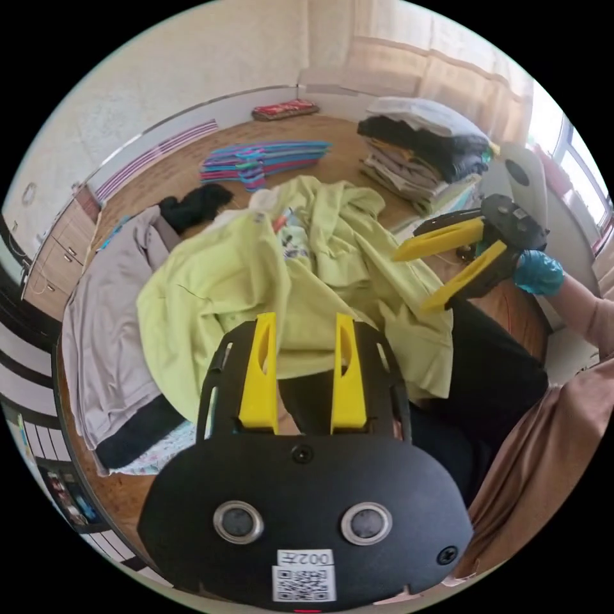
(1) Looking at this photo, what's the depth of pixel (x=414, y=264), in millimetres?
Solution: 262 millimetres
(2) How much further from the camera does pixel (x=297, y=244) appear to be than pixel (x=213, y=310), in millimetres?
Solution: 53 millimetres
(3) Find the distance between pixel (x=166, y=432) and pixel (x=183, y=366). (Unit: millimetres)
Solution: 168 millimetres
(4) What's the 3D distance pixel (x=414, y=264) to pixel (x=297, y=244), in millimetres?
Solution: 200 millimetres
(5) What is the depth value of pixel (x=300, y=217), in millimetres?
Solution: 334 millimetres
